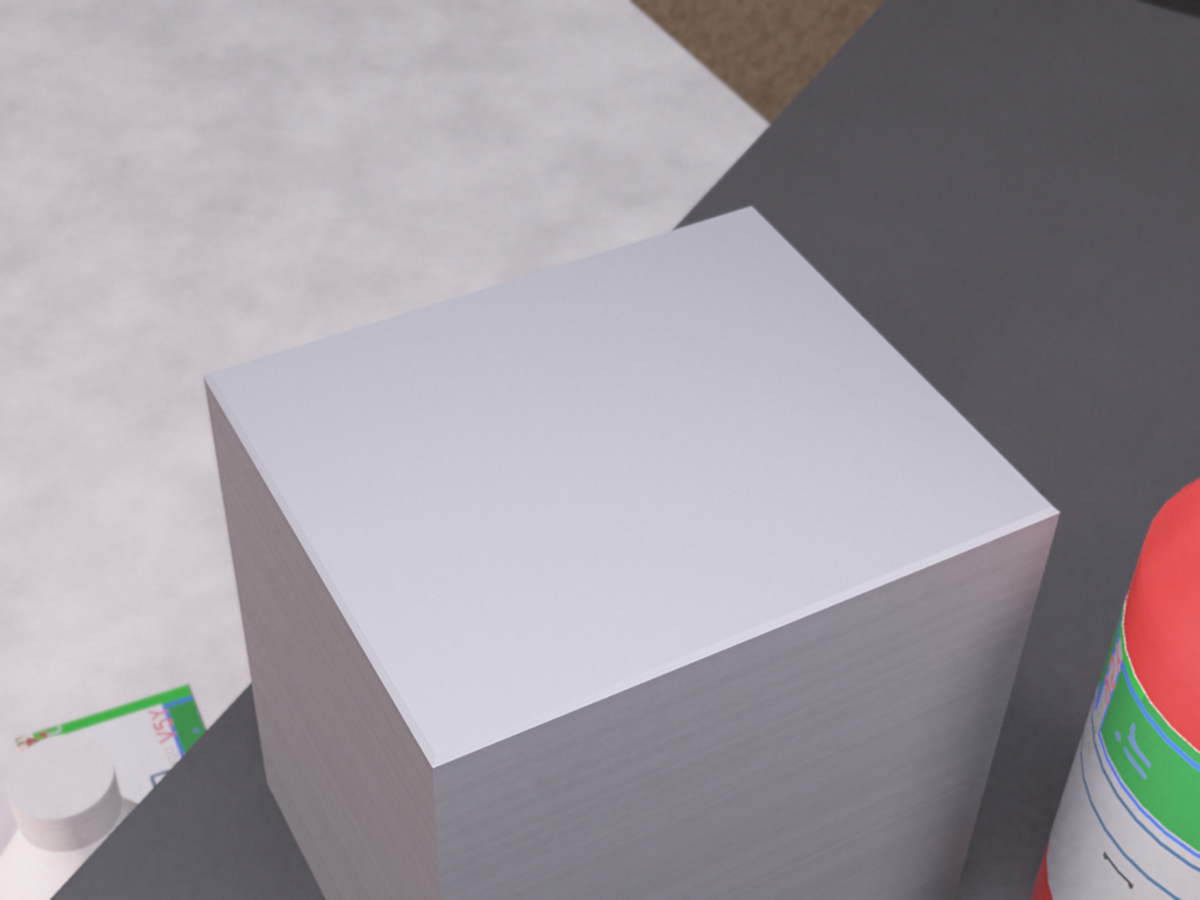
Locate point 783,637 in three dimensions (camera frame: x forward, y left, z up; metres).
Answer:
(0.226, -0.022, -0.023)

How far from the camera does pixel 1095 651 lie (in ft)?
1.13

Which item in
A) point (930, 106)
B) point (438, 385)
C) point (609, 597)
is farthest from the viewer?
point (930, 106)

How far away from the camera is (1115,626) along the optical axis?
349 mm

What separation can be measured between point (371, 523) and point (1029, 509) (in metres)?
0.08

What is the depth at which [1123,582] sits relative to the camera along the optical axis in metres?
0.36

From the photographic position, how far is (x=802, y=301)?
26.9 cm

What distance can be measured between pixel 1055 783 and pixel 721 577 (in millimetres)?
121

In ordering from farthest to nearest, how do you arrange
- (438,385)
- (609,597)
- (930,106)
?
(930,106)
(438,385)
(609,597)

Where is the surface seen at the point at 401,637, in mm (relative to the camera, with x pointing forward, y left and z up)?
(221, 23, -22)

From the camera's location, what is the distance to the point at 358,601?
8.84 inches

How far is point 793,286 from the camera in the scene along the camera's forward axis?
0.27 m

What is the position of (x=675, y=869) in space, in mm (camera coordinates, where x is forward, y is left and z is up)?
(249, -10, -56)

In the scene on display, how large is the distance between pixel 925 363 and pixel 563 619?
0.20 meters

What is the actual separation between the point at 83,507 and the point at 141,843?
2.539 ft

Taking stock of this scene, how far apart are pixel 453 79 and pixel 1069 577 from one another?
3.572 ft

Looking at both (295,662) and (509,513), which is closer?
(509,513)

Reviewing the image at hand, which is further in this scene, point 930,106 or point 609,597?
point 930,106

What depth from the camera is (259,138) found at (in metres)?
1.32

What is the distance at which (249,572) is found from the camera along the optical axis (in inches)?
10.64

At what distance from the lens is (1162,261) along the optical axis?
432 millimetres

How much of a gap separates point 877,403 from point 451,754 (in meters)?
0.08

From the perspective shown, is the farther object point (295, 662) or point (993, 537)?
point (295, 662)
